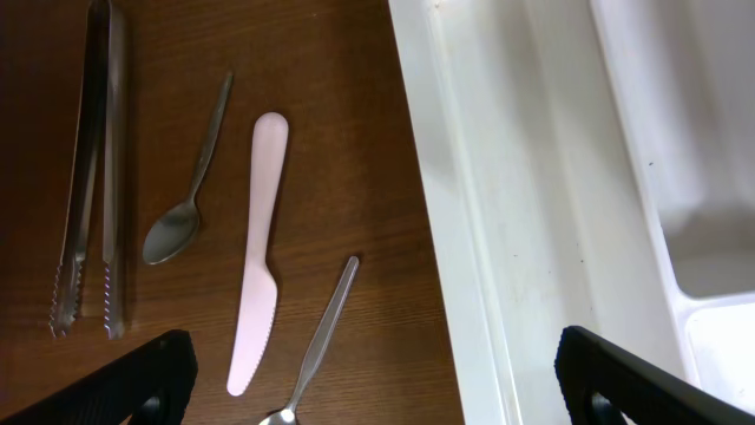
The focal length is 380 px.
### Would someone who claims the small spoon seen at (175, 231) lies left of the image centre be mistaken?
no

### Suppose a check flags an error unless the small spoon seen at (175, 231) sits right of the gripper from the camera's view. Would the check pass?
no

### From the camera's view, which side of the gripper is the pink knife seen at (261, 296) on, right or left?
left

